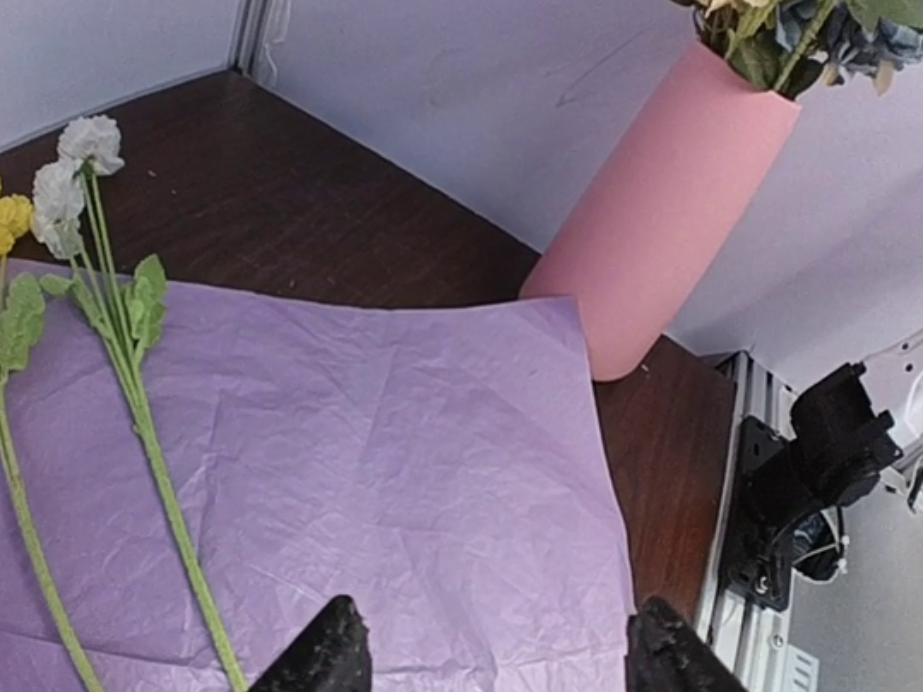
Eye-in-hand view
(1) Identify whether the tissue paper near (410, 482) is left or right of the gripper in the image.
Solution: left
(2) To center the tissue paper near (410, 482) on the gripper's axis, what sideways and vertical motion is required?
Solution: 5.4 cm left, 14.3 cm down
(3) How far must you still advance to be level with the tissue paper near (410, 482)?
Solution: 21.2 cm
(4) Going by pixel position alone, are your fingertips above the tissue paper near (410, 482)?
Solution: no
